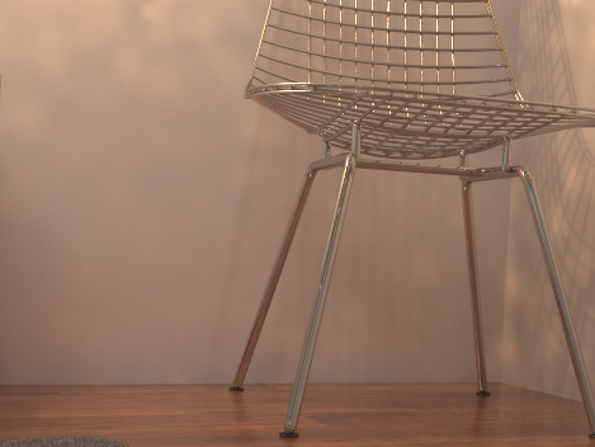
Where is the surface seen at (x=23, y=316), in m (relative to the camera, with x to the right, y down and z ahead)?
(-0.45, 0.15, 1.86)

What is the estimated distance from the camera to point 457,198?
85.2 inches

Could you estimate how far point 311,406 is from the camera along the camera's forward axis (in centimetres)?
175

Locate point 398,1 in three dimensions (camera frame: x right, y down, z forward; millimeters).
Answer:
(192, -417, 2115)

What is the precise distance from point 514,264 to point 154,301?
0.72m

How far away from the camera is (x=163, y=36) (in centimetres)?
194

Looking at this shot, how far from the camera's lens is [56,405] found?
165 centimetres

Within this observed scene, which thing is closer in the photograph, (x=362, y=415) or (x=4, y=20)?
(x=362, y=415)

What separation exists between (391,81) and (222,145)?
0.32 meters

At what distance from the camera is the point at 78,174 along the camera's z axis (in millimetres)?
1891

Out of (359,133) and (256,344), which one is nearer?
(359,133)

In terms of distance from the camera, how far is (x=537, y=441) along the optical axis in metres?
1.51

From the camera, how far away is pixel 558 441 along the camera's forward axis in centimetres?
152

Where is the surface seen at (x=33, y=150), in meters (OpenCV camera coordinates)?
(-0.43, -0.12, 1.86)

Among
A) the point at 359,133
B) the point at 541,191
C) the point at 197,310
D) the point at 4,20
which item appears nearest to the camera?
the point at 359,133

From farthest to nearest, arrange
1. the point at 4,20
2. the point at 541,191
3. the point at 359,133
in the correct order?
the point at 541,191 → the point at 4,20 → the point at 359,133

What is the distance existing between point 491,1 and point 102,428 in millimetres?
1189

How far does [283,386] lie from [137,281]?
1.04 feet

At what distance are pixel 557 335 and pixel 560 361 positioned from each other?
5 cm

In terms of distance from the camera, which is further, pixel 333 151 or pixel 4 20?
pixel 333 151

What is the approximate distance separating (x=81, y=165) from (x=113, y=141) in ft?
0.22

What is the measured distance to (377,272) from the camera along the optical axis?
82.6 inches

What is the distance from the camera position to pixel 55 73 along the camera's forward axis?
188 centimetres
